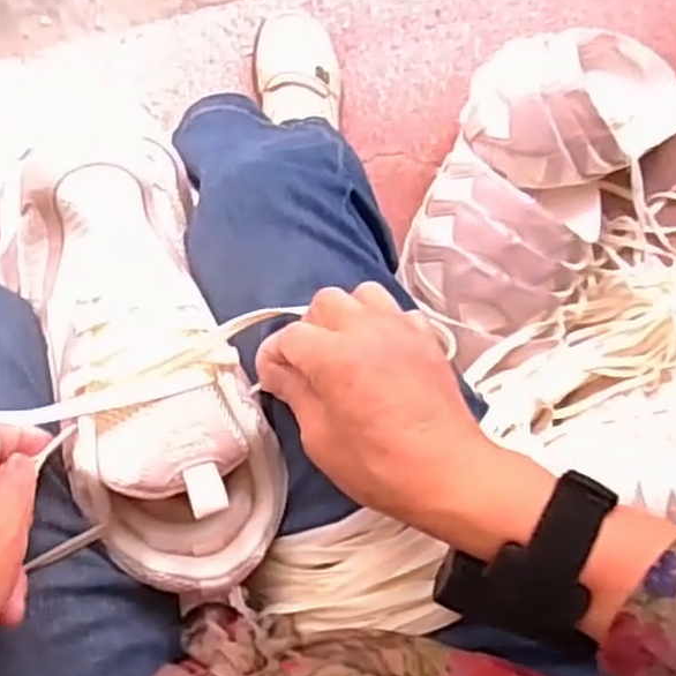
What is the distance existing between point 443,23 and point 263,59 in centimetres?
21.3

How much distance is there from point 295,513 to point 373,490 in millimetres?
103

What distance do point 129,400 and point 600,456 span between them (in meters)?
0.511

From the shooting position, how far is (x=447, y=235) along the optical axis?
0.785 meters

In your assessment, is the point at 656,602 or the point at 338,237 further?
the point at 338,237

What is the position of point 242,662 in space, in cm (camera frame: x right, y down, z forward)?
(-4.2, 14.3, 38.0)

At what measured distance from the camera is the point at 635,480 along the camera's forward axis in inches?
30.21

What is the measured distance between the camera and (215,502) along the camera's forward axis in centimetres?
38.6

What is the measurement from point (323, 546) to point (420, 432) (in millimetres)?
109

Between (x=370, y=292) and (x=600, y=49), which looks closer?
(x=370, y=292)

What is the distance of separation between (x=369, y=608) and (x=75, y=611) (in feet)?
0.445

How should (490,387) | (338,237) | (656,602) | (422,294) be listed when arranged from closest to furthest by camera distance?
1. (656,602)
2. (338,237)
3. (490,387)
4. (422,294)

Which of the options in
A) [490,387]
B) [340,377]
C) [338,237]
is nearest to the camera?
[340,377]

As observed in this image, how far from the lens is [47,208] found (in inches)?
16.71

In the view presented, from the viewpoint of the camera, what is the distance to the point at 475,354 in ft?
2.520

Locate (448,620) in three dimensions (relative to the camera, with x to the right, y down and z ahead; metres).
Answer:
(0.050, 0.127, 0.393)

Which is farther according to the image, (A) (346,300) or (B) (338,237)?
(B) (338,237)

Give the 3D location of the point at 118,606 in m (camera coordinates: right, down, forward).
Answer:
(-0.105, 0.129, 0.410)

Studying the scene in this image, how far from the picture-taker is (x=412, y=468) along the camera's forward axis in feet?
1.111

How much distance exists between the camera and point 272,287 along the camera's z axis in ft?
1.410

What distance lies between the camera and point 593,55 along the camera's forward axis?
2.976 feet

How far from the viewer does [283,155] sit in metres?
0.482

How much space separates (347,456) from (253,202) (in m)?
0.156
